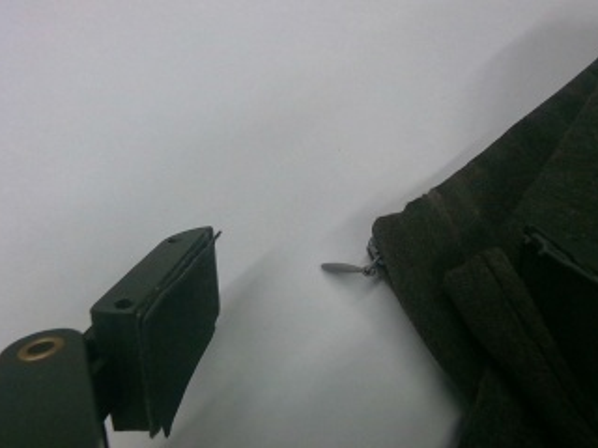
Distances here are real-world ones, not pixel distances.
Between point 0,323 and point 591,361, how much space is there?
144 mm

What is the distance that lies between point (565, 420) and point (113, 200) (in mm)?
137

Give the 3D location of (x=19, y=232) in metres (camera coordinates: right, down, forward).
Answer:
(-0.088, 0.003, 0.134)

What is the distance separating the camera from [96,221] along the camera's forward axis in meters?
0.134

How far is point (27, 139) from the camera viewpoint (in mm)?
155

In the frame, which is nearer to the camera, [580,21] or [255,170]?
[255,170]

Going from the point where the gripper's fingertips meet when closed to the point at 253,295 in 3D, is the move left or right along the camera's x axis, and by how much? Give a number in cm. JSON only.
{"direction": "left", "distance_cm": 3.1}

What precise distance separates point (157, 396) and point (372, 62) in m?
0.147

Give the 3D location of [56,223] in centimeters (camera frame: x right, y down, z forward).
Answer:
(-7.7, 0.0, 13.5)

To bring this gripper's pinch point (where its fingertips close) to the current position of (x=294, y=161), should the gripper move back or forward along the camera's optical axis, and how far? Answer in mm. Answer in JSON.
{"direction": "forward", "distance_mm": 30}

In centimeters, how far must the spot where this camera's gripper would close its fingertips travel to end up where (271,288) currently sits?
2.9

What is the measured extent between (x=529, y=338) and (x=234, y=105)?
0.127 m

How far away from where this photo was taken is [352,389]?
10.2 cm

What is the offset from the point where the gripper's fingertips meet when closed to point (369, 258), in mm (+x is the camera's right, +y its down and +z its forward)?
(2, 2, 4)

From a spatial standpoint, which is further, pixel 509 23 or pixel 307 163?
pixel 509 23

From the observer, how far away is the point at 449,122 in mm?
147

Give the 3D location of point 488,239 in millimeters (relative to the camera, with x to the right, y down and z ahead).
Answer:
(48, 4, 98)

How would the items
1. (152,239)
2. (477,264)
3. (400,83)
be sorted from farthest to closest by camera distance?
(400,83) > (152,239) > (477,264)

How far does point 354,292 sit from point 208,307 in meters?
0.040

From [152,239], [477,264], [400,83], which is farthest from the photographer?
[400,83]

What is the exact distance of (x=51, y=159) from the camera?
0.149 metres

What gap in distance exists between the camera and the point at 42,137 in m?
0.155

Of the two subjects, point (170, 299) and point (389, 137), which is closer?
point (170, 299)

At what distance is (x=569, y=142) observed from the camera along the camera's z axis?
0.382ft

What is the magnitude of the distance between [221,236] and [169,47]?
0.327ft

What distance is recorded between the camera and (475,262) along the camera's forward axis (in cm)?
9.0

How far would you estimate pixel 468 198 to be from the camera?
4.30 inches
